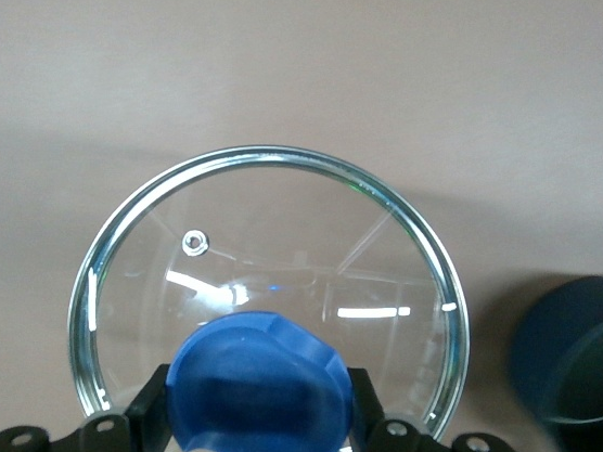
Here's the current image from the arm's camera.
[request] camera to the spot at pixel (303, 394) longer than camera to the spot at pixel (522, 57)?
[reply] No.
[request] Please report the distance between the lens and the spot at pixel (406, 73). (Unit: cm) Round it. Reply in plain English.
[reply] Estimated at 36 centimetres.
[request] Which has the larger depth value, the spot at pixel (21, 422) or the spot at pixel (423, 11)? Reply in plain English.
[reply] The farther one is the spot at pixel (21, 422).
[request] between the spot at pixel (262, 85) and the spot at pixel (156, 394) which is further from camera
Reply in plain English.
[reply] The farther one is the spot at pixel (262, 85).
